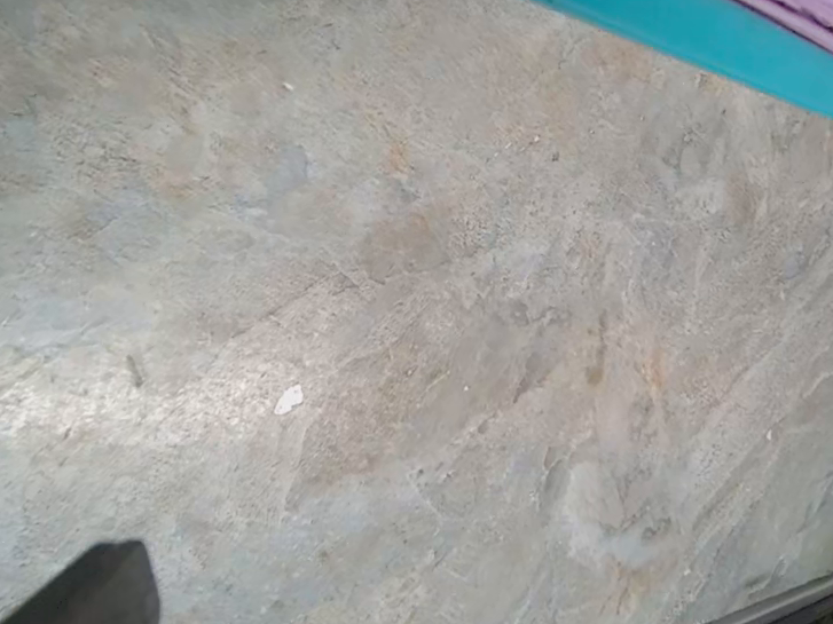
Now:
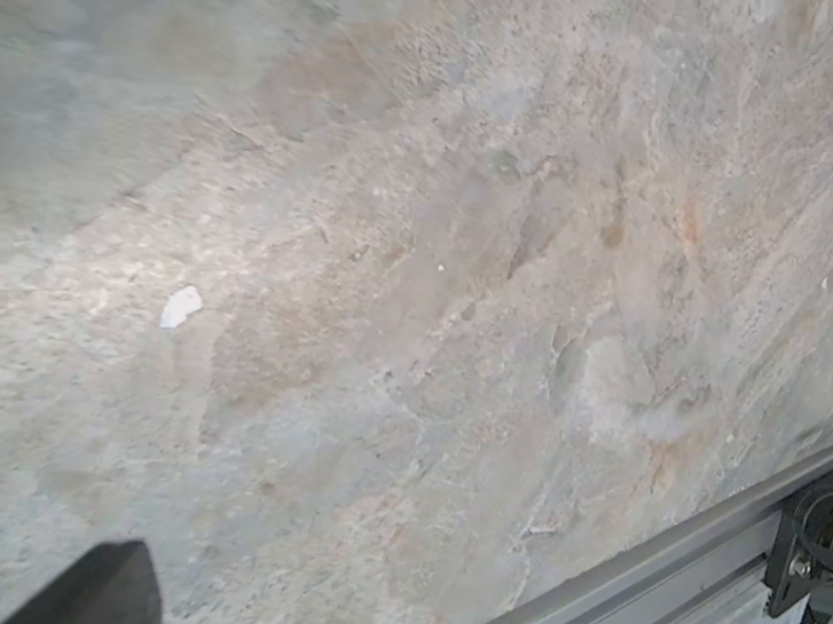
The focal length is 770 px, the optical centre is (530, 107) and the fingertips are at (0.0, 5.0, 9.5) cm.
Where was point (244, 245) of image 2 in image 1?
[336, 357]
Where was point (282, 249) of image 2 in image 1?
[360, 362]
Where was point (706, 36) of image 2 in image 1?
[671, 221]
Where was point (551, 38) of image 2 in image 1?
[557, 218]
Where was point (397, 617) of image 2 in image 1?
out of view
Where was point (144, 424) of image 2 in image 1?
[252, 488]
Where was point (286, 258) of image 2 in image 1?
[362, 369]
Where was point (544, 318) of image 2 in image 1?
[539, 439]
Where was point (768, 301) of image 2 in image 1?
[720, 446]
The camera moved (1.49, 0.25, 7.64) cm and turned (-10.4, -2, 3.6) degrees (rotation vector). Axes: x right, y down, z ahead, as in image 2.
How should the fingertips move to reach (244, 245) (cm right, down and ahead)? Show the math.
Same point in image 1: (336, 357)
Lens distortion: small
Corrected for the turn = (336, 357) rotated by (10.4, 2, -3.6) degrees = (383, 218)
Disparity in x = 383 - 244 = 139 px
Pixels from centre = 383 - 530 = -147 px
Depth = (focal length * move right - pixels from centre * move ahead) / disparity = (770 * 1.49 - (-147) * 7.64) / 139 = (1147.3 - (-1123.08)) / 139 = 2270.38 / 139 = 16.3 cm
Right of the camera ≈ -6.0 cm
Down from the camera ≈ 2.7 cm
From the fingertips = (right, down, depth) - fingertips = (-6.0, 2.7, 16.3) - (0.0, 5.0, 9.5) = (-6.0, -2.3, 6.8) cm
Between the fingers? no
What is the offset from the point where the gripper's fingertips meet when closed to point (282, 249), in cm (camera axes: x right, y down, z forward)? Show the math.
Same point in image 1: (360, 362)
Lens distortion: small
Corrected for the turn = (360, 362) rotated by (10.4, 2, -3.6) degrees = (406, 222)
Disparity in x = 406 - 282 = 124 px
Pixels from centre = 406 - 530 = -124 px
Depth = (focal length * move right - pixels from centre * move ahead) / disparity = (770 * 1.49 - (-124) * 7.64) / 124 = (1147.3 - (-947.36)) / 124 = 2094.66 / 124 = 16.9 cm
Right of the camera ≈ -5.4 cm
Down from the camera ≈ 2.9 cm
From the fingertips = (right, down, depth) - fingertips = (-5.4, 2.9, 16.9) - (0.0, 5.0, 9.5) = (-5.4, -2.1, 7.4) cm
Between the fingers? no
